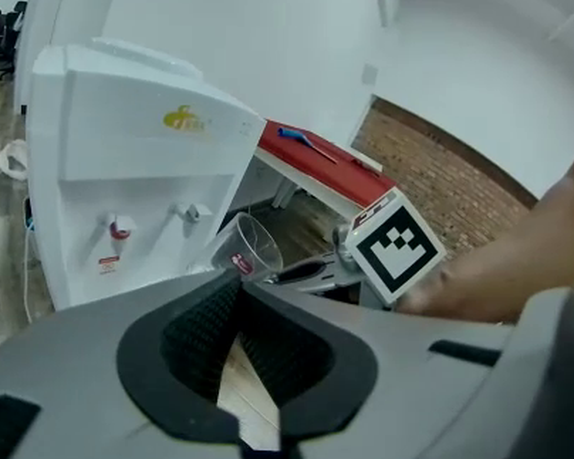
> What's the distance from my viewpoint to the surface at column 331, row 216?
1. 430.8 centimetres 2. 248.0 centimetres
2
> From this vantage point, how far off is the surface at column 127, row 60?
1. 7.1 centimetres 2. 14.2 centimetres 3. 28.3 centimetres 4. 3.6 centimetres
2
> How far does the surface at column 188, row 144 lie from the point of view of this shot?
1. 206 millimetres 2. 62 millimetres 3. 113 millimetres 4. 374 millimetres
1
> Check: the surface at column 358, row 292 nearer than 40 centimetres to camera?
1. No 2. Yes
2
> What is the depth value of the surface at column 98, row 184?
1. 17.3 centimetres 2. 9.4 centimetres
1
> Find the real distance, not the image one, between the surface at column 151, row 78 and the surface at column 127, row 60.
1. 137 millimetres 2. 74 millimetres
2
